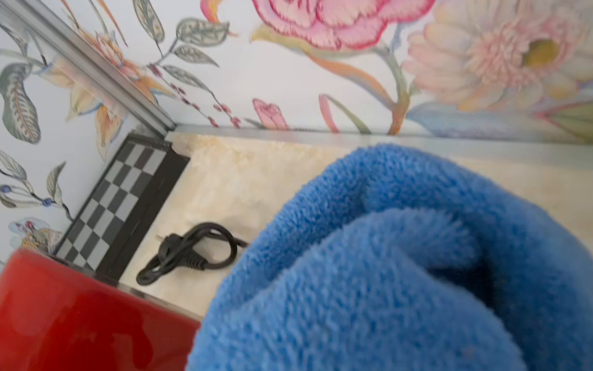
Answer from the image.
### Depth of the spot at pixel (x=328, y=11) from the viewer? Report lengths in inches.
10.8 inches or so.

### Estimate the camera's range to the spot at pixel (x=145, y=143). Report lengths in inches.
About 21.4 inches from the camera.

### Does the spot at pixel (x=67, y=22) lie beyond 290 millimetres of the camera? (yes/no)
yes

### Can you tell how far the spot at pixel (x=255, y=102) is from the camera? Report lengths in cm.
43.5 centimetres.

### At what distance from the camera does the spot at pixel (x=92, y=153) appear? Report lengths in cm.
Around 57.1 centimetres.

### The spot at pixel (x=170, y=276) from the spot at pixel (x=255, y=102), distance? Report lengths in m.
Best guess: 0.224 metres.

